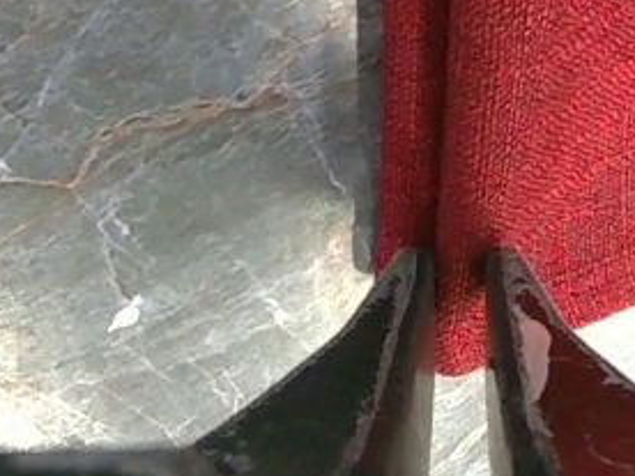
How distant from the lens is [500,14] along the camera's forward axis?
13.1cm

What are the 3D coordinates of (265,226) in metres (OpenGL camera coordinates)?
(-0.007, 0.002, -0.153)

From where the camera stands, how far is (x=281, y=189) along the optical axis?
0.149m

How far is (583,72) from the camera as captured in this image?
142 millimetres

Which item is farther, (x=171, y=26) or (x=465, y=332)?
(x=465, y=332)

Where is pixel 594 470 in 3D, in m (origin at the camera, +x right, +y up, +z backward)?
(0.020, -0.017, -0.070)

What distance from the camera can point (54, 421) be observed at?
163mm

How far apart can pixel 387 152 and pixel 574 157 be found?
2.9 centimetres

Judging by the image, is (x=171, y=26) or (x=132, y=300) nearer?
(x=171, y=26)

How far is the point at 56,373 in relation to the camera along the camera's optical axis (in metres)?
0.157

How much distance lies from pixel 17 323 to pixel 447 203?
6.3 centimetres

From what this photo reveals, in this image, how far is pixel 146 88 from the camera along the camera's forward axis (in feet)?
0.434

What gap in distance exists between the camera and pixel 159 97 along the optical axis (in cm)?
13.4

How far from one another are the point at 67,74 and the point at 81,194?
0.018m

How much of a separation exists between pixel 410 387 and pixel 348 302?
75 mm

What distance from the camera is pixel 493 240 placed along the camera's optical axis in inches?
5.98

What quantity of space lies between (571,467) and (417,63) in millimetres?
80

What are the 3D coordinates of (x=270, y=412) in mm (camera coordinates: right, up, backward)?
(-4, -15, -90)

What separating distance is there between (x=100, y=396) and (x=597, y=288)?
0.272 feet

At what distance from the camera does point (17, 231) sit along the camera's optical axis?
0.458 feet
